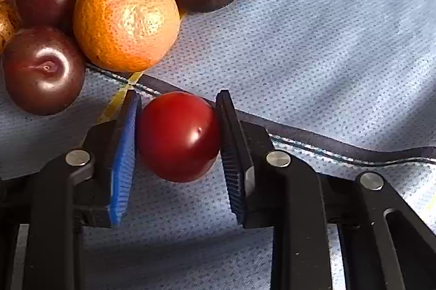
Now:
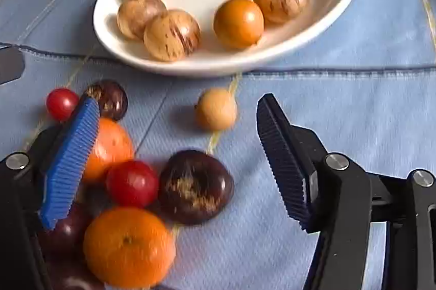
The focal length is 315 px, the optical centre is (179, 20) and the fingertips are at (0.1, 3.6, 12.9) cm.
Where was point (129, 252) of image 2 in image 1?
[133, 3]
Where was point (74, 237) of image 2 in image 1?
[64, 6]
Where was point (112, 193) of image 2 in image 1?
out of view
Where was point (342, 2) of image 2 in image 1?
out of view
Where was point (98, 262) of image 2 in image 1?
[92, 16]
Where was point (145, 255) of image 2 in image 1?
[149, 11]
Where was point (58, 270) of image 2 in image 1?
[38, 33]
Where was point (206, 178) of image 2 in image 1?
out of view
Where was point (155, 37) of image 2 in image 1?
out of view
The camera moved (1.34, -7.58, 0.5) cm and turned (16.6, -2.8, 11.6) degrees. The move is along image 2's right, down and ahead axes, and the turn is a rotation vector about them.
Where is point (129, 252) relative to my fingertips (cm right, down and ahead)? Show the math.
Match in image 1: (133, 3)
Lens distortion: too large to triangulate
Depth by eye: about 11.6 cm
Right of the camera: about -2.3 cm
Down from the camera: about 10.8 cm
From the fingertips = (right, down, depth) - fingertips = (-2.3, 10.8, 11.6) - (0.1, 3.6, 12.9) = (-2.4, 7.2, -1.3) cm
Is that point where the fingertips would close? no
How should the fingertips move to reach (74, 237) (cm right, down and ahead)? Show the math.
Match in image 1: (64, 6)
Lens distortion: too large to triangulate
Depth by eye: about 13.2 cm
Right of the camera: about -5.6 cm
Down from the camera: about 11.6 cm
From the fingertips = (right, down, depth) - fingertips = (-5.6, 11.6, 13.2) - (0.1, 3.6, 12.9) = (-5.7, 8.0, 0.3) cm
Is that point where the fingertips would close? no
